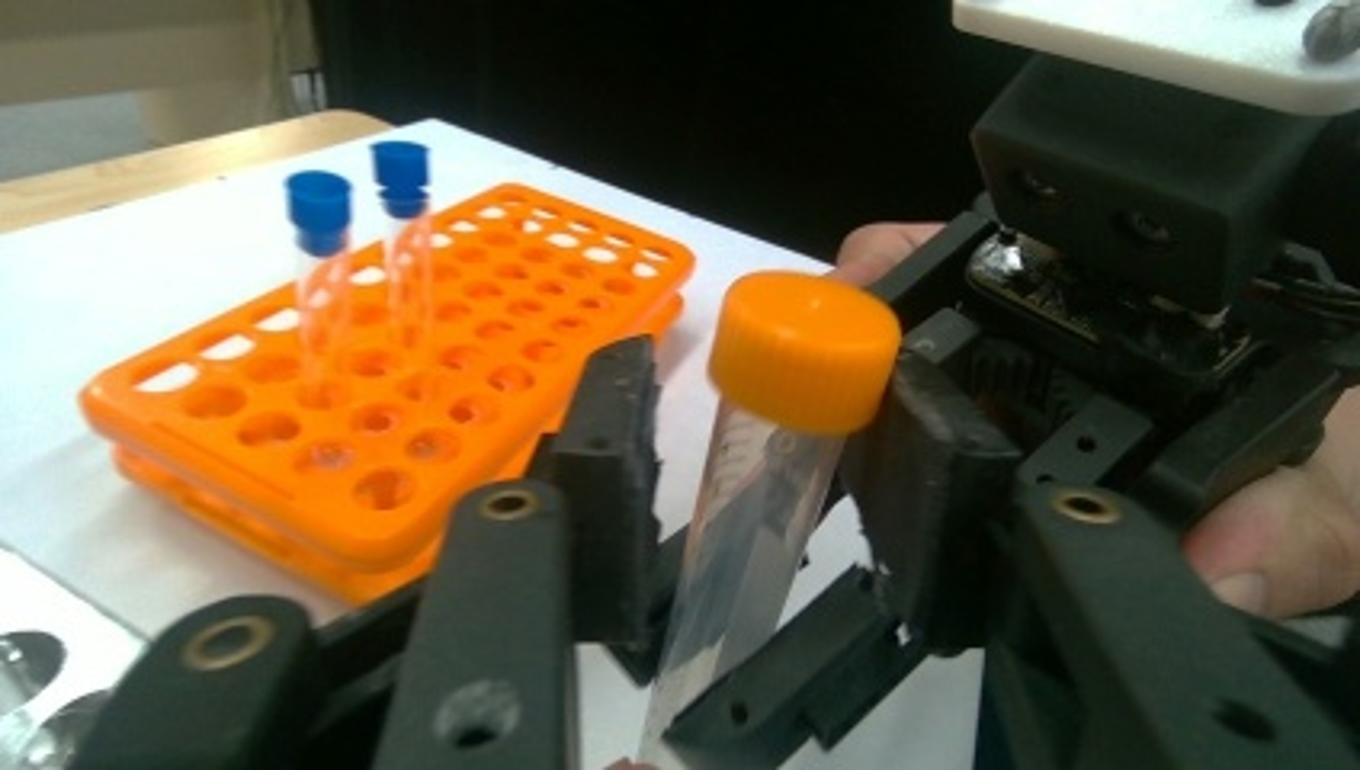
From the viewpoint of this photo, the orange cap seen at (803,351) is 8.0 centimetres away.
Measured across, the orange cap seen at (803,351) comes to 2.2 centimetres.
